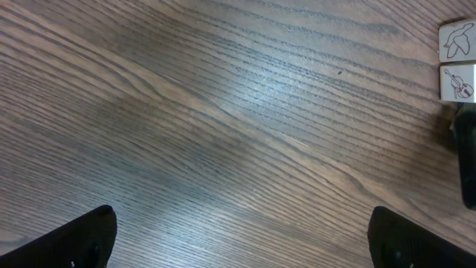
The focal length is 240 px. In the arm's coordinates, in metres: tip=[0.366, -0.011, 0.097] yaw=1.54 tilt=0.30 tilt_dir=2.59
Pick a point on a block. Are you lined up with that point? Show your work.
Block: pixel (457, 36)
Where the gripper would land: (218, 150)
Gap right in the image ≈ 0.185 m
Gap up in the image ≈ 0.092 m
Image right, in the arm's axes = (cos(yaw), sin(yaw)) = (cos(1.54), sin(1.54)) = (0.031, 1.000)
Image up, in the arm's axes = (-sin(yaw), cos(yaw)) = (-1.000, 0.031)
Move = gap right × image right + gap up × image up = 0.185 × (0.031, 1.000) + 0.092 × (-1.000, 0.031) = (-0.086, 0.188) m
Target = tip + move = (0.366, -0.011) + (-0.086, 0.188) = (0.280, 0.177) m
Distance to move = √((-0.086)² + 0.188²) = 0.207 m
Lined up (within 0.02 m)? 0.207 ≥ 0.02, so no
